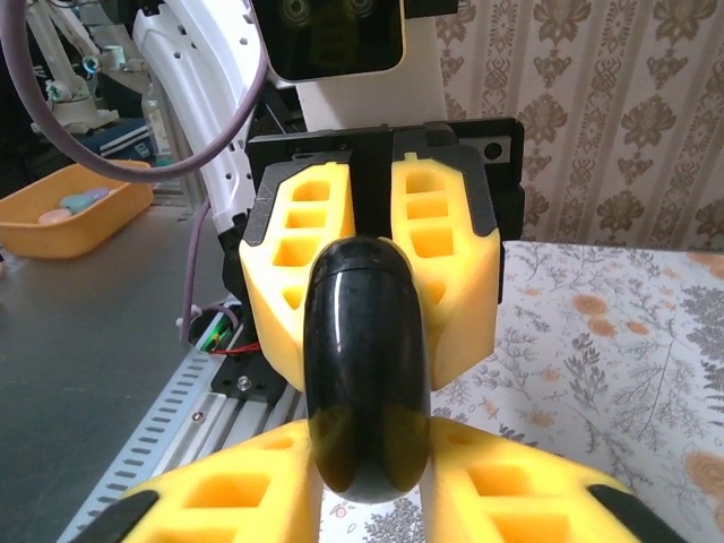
**Depth estimate for point (x=337, y=483), please. In cm, please.**
About 7.4 centimetres.

**Depth estimate for point (x=299, y=188), please. In cm, please.**
About 12.6 centimetres.

**Depth estimate for point (x=638, y=117), please. In cm, please.**
About 60.7 centimetres.

**Depth estimate for point (x=390, y=473), please. In cm, please.**
About 7.2 centimetres.

